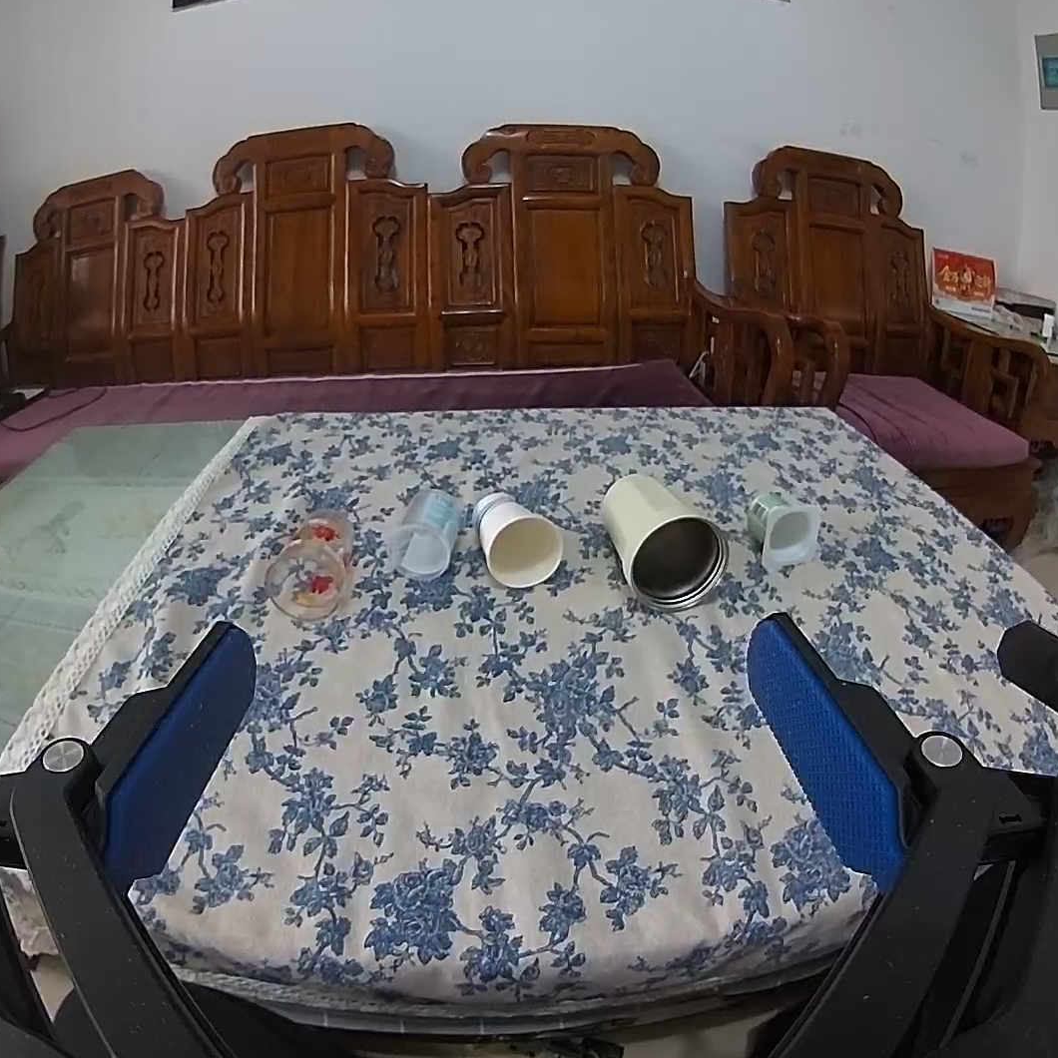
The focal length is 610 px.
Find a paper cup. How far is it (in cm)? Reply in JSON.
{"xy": [520, 539], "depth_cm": 54.7}
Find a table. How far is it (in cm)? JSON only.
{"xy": [505, 921], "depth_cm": 26.0}
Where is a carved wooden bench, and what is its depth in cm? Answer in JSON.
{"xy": [405, 292], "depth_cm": 156.8}
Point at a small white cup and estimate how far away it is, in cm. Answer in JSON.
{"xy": [777, 532], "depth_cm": 56.1}
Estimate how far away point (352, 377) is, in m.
1.532
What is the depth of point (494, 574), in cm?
54.2
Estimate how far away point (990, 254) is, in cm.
153.1
